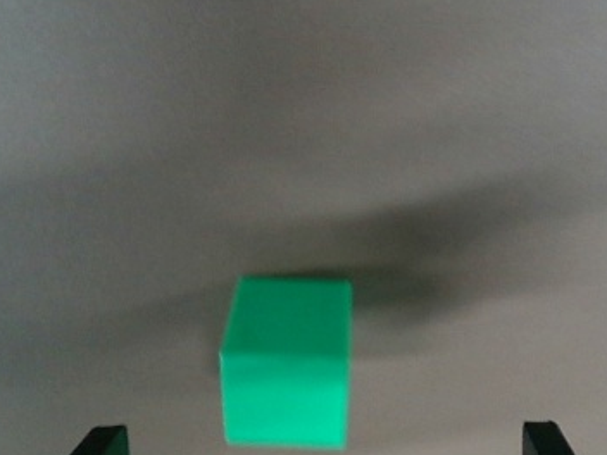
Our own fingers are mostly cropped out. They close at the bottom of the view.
Wrist-cam up/down from the gripper axis toward the green cube: Up
the green cube range from camera: 197 millimetres
required lateral move for the green cube: Left
